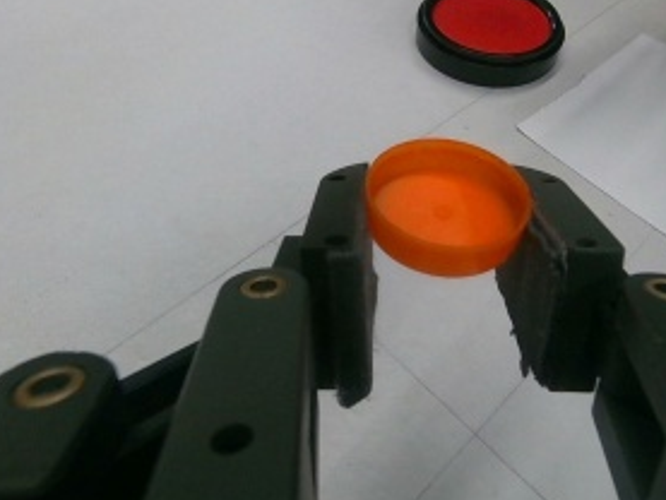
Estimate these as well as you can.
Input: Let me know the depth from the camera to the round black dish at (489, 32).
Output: 0.232 metres
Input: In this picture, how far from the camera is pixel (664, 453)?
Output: 0.059 metres
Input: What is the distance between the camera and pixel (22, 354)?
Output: 0.164 metres
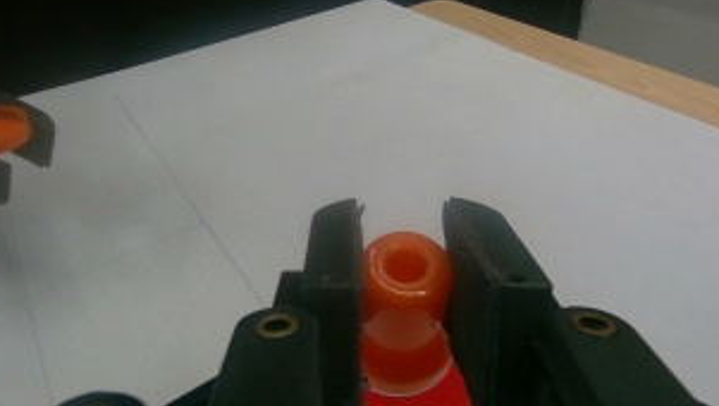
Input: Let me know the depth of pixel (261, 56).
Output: 0.459 metres
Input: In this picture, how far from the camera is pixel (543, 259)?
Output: 0.249 metres
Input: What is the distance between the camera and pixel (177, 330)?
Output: 0.228 metres
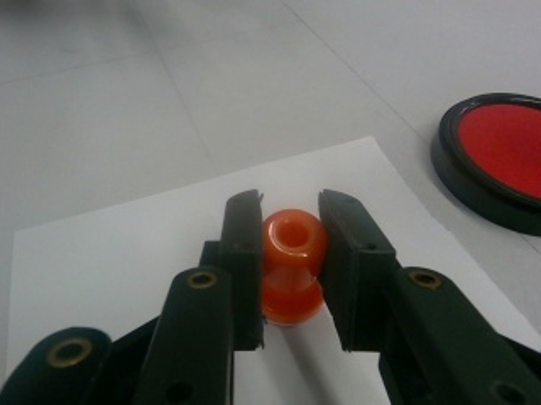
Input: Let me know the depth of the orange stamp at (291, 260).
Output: 0.082 metres
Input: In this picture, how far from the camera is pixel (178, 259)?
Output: 0.125 metres
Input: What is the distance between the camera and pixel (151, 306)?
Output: 0.115 metres
